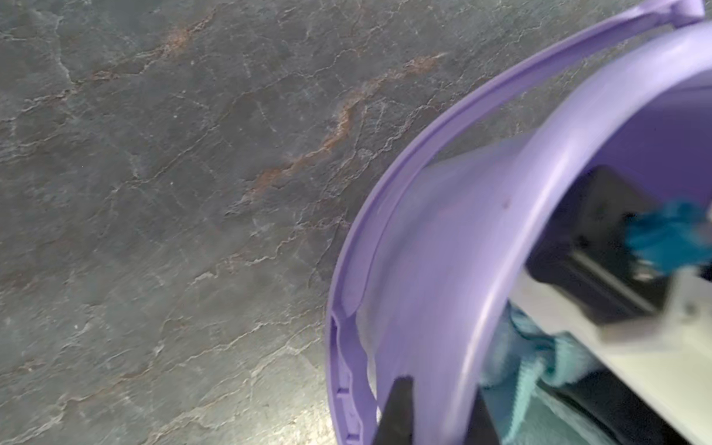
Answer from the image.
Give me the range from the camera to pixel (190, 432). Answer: Depth: 26.3 centimeters.
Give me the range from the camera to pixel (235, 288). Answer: Depth: 26.8 centimeters.
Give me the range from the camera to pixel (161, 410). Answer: Depth: 26.1 centimeters.
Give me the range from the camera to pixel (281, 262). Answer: Depth: 27.3 centimeters.
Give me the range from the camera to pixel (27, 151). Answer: Depth: 25.4 centimeters.
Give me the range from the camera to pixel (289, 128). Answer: Depth: 27.6 centimeters.
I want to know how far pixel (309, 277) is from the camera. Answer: About 27.5 centimeters from the camera.
